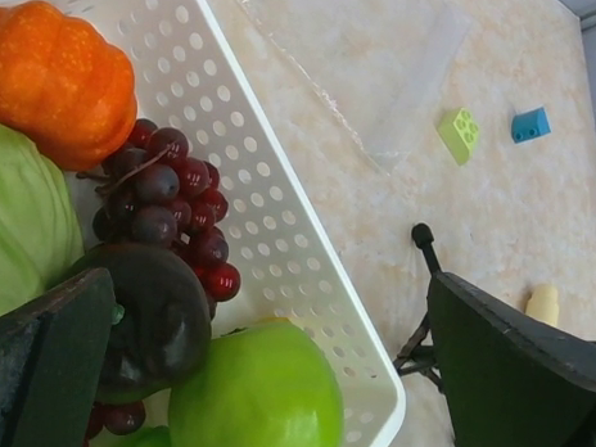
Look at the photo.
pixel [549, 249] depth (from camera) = 67.5 centimetres
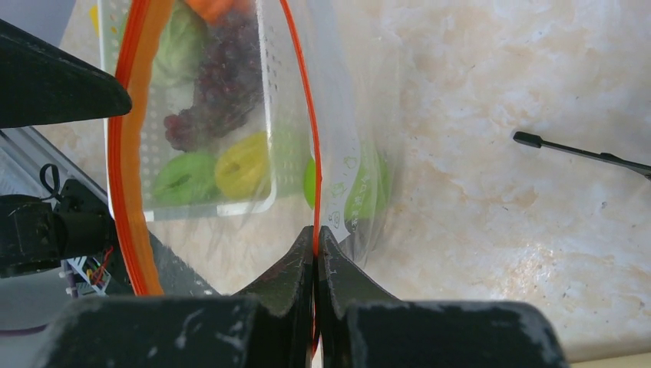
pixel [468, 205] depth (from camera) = 31.2 centimetres
